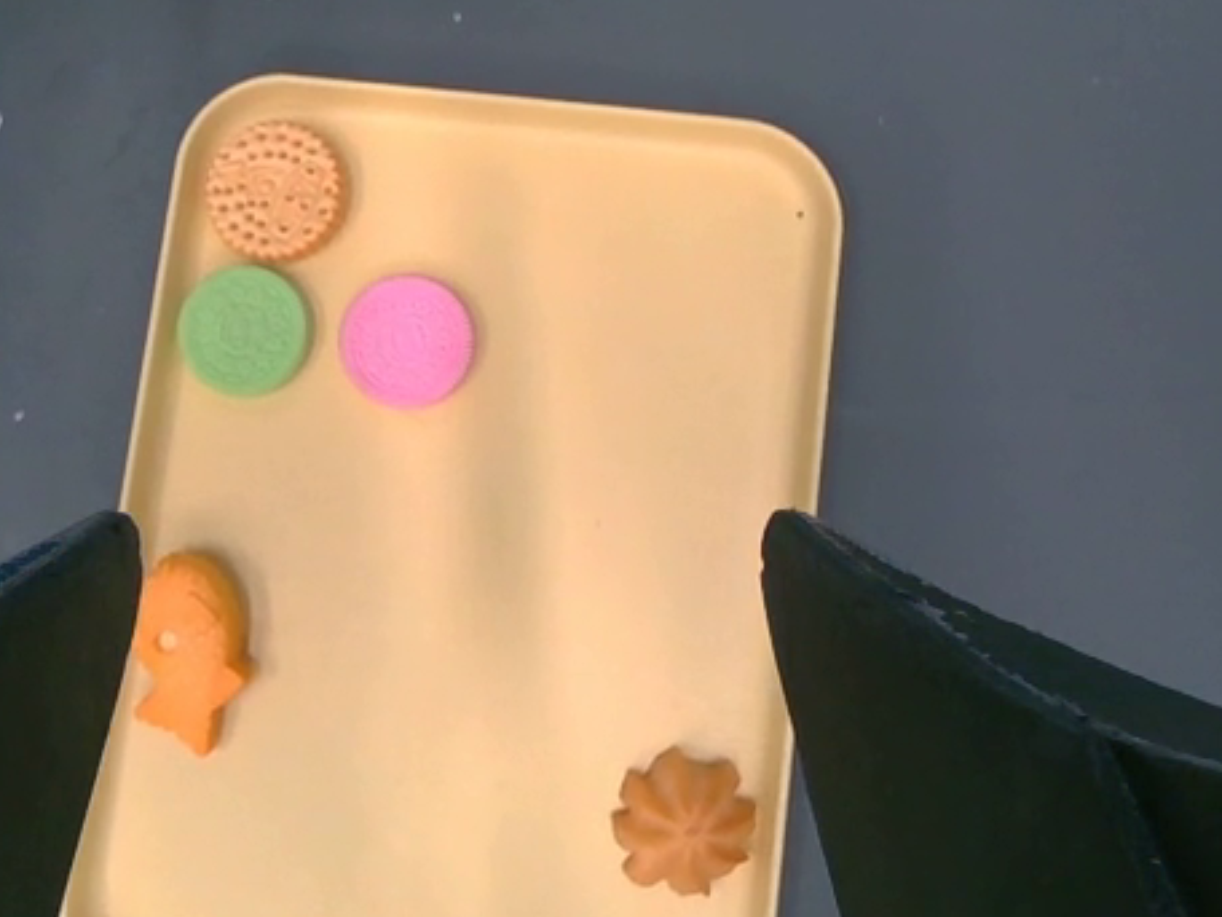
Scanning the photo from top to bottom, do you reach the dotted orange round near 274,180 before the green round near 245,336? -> Yes
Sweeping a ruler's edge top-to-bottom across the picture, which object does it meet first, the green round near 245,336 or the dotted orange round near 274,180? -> The dotted orange round
